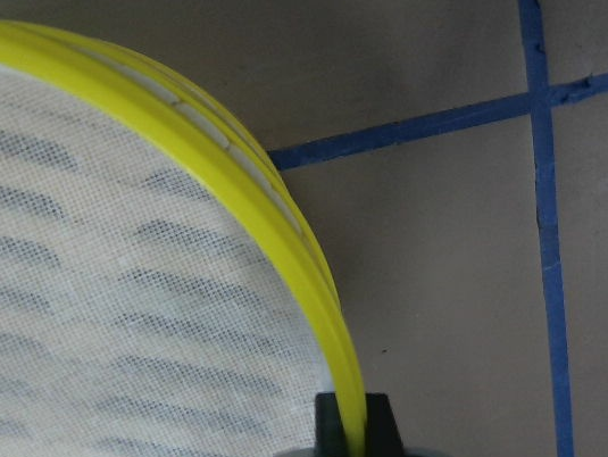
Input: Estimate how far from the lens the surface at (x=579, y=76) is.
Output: 0.241 metres
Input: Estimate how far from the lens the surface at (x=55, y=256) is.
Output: 0.157 metres
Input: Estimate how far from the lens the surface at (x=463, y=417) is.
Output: 0.286 metres
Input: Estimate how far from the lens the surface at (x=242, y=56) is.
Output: 0.227 metres
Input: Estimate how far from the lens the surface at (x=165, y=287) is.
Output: 0.160 metres
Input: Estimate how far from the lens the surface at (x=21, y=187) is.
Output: 0.150 metres
